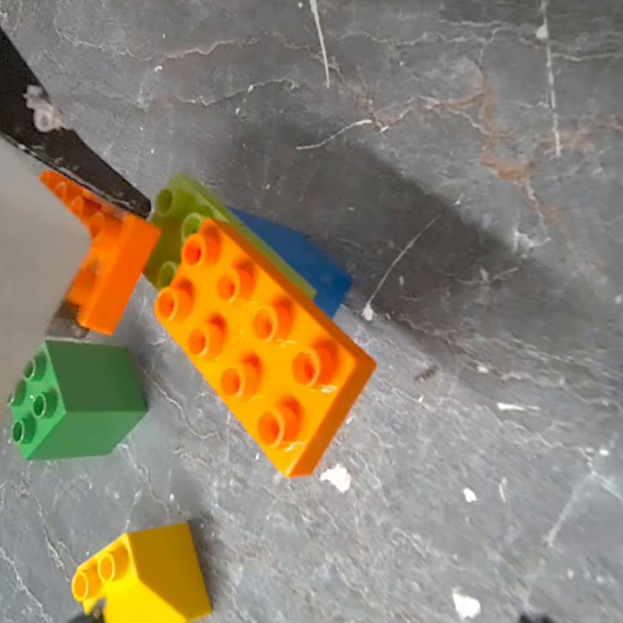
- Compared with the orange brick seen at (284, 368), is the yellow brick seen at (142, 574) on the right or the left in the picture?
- Left.
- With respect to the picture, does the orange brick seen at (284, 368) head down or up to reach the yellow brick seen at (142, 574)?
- Down.
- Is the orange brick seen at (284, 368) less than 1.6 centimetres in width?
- Nope.
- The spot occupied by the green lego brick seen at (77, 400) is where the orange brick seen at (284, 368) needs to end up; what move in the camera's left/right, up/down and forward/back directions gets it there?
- Left 8.3 centimetres, then down 2.4 centimetres, then forward 9.2 centimetres.
